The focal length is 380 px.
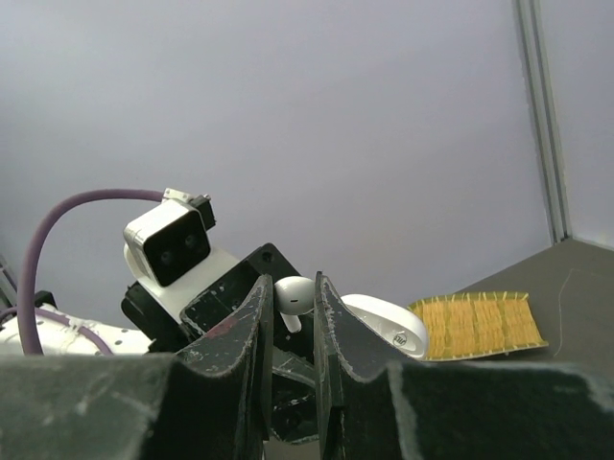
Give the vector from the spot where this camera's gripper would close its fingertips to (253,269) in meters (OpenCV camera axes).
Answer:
(-0.030, 0.003, 0.088)

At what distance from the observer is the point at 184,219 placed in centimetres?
22.5

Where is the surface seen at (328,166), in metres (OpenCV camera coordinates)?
(0.039, -0.121, 0.680)

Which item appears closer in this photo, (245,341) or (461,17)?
(245,341)

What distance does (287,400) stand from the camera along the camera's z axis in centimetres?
20.4

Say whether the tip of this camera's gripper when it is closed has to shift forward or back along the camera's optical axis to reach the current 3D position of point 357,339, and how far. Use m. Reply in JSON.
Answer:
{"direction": "back", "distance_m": 0.063}

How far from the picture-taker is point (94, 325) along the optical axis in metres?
0.394

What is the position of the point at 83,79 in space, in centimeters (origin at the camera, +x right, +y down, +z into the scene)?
(-33.7, -23.3, 56.2)

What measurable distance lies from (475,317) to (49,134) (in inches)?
29.24

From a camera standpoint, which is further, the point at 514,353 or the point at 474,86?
the point at 474,86

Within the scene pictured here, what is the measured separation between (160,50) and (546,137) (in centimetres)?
73.3

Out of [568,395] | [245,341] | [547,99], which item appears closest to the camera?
[568,395]

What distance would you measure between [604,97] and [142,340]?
2.591 feet

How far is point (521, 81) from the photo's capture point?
28.51 inches

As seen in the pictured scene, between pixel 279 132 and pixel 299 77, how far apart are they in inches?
3.86

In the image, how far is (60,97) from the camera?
0.561 m

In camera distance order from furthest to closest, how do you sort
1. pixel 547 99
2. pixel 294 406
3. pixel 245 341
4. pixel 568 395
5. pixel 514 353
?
pixel 547 99 > pixel 514 353 > pixel 294 406 > pixel 245 341 > pixel 568 395

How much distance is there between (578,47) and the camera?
0.638 metres

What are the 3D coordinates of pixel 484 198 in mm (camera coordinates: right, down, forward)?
(364, -71, 768)

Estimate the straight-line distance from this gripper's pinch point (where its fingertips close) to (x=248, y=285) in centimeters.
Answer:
9.8

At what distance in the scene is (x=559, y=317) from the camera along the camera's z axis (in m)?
0.585

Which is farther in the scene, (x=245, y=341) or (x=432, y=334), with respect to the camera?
(x=432, y=334)

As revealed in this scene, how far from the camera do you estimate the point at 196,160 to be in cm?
62.8

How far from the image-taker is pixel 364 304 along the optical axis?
0.183 meters

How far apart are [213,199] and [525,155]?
24.77 inches

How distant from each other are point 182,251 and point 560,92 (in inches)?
30.66

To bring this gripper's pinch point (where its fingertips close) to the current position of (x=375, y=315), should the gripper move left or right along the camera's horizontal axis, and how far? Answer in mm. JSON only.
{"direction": "right", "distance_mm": 36}
